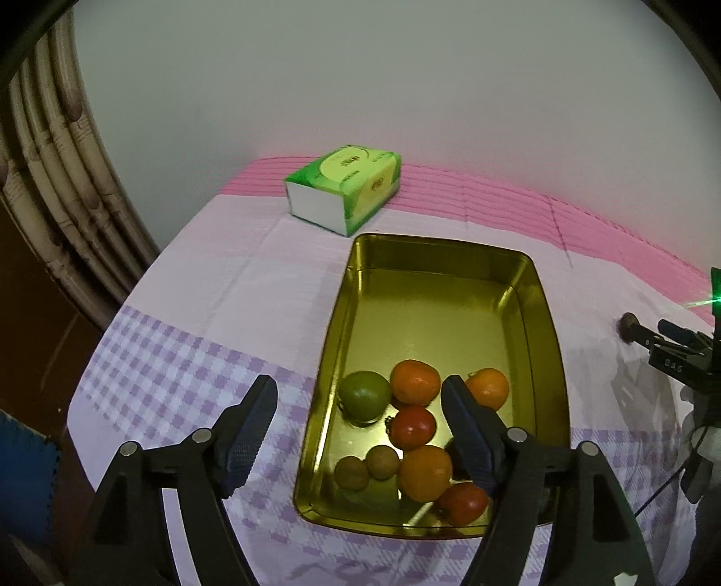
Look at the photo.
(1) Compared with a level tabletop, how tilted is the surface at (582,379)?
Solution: 0°
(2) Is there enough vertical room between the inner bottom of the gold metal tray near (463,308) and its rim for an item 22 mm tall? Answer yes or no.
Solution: Yes
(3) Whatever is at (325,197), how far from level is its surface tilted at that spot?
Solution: 86°
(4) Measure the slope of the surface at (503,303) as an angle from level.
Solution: 1°
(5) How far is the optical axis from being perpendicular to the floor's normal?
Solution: 51°
